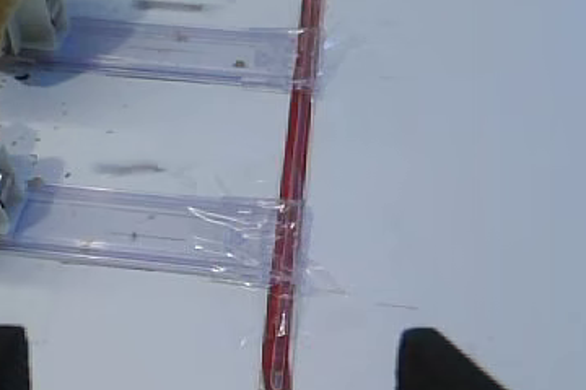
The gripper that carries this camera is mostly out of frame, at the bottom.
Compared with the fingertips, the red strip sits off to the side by 0.026 m right.
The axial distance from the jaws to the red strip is 0.161 m.
